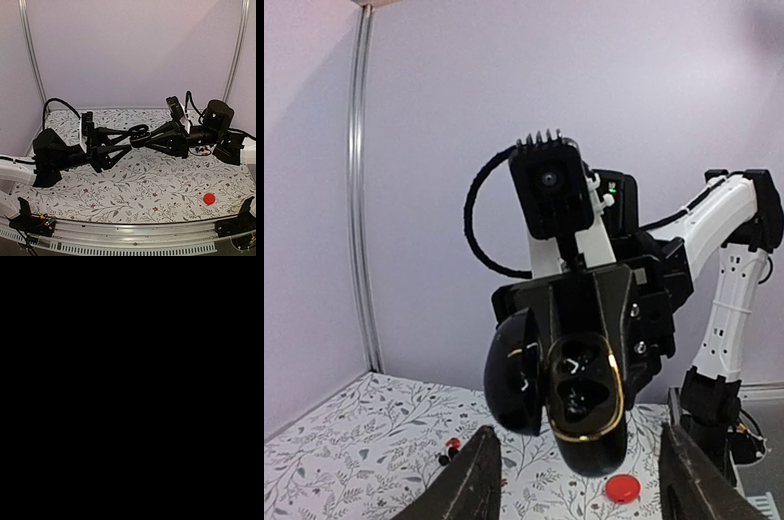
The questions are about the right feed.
The distance from the gripper fingertips to the case at x=582, y=395 is what (millimeters)?
~15 millimeters
